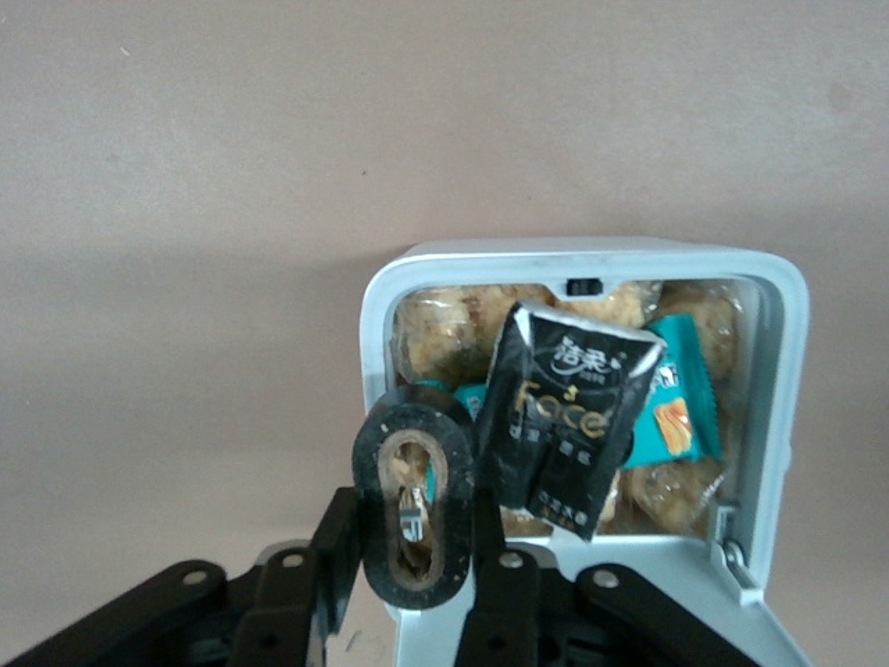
Let me know whether the black tape roll exceeds 0.06 m in width.
[1] No
[2] Yes

1

How far does the black packet at (570,378) extend at its longest?
[1] 0.073 m
[2] 0.139 m

1

Roughly how far is the black packet at (570,378) from the black tape roll at (418,413) in the actual scene?
[1] 0.062 m
[2] 0.036 m

1

How far does the black tape roll lie from the point of view of this shot?
[1] 0.253 m
[2] 0.149 m
[3] 0.430 m
[4] 0.087 m

2

What's the minimum gripper opening that fits around the black packet at (570,378)?
[1] 0.052 m
[2] 0.021 m
[3] 0.081 m
[4] 0.033 m

1

